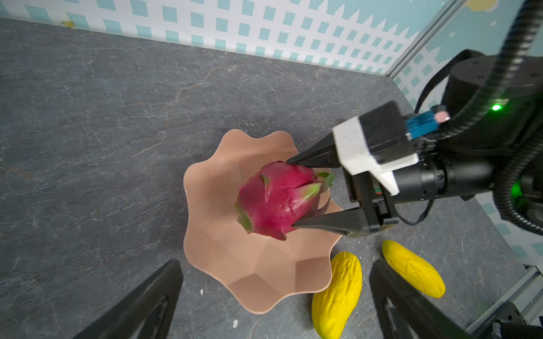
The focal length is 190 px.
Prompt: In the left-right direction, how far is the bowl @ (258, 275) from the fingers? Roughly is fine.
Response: 2 centimeters left

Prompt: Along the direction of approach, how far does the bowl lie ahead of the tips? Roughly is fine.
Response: roughly 11 centimeters

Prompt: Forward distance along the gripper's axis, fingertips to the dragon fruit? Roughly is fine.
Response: roughly 11 centimeters

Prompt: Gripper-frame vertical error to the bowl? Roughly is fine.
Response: 16 centimeters down

